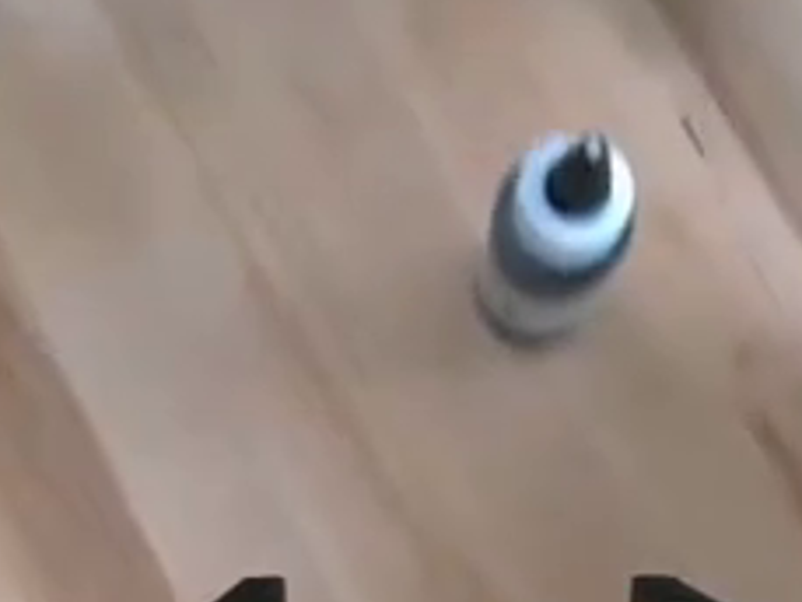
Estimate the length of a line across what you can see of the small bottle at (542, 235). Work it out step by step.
Real size ≈ 3.3 cm
Edge pixels: (491, 223), (623, 255)
Size in pixels = sqrt((623 - 491)^2 + (255 - 223)^2) = 136 px
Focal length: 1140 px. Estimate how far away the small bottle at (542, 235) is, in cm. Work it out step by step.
Distance from the camera = focal length * real size / size in pixels = 1140 * 3.3 / 136 = 27.7 cm
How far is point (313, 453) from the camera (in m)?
0.35
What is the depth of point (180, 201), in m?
0.36
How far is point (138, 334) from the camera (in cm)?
35.8
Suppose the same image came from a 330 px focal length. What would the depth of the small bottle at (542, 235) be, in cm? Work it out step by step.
Distance from the camera = focal length * real size / size in pixels = 330 * 3.3 / 136 = 8.0 cm
